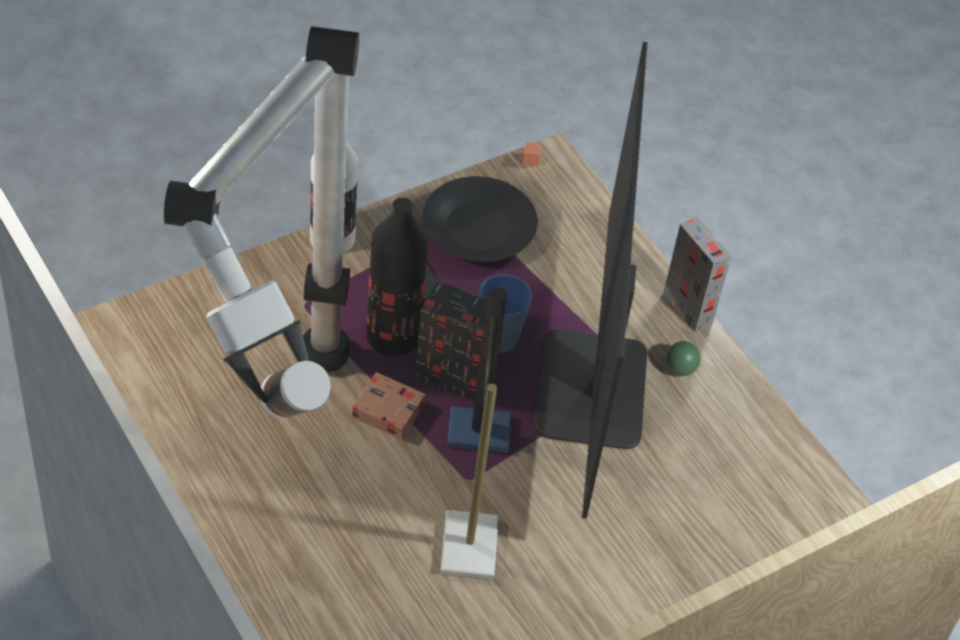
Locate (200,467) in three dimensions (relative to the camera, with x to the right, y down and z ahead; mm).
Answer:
(-426, 225, 2854)

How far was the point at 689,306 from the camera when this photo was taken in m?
3.09

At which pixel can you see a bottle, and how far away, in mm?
(296, 389), 2419 mm

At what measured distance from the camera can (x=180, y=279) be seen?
3.09 m

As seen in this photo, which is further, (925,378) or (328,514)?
(925,378)

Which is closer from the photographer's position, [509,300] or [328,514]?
[328,514]

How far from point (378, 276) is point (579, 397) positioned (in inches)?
15.00

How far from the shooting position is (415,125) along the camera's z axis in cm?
432.7

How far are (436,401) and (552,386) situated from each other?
0.617 ft

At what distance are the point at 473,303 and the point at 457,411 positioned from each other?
0.601ft

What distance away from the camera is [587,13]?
4.62 metres

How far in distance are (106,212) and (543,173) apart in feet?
3.95

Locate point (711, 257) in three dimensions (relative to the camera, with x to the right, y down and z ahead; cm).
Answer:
(36.8, -9.9, 297.8)

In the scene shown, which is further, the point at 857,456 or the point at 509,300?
the point at 857,456

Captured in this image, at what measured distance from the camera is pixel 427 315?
2867mm

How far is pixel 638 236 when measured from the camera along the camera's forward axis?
323.2 centimetres

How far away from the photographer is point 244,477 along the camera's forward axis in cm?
284.9

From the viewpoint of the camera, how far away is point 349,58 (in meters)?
2.47
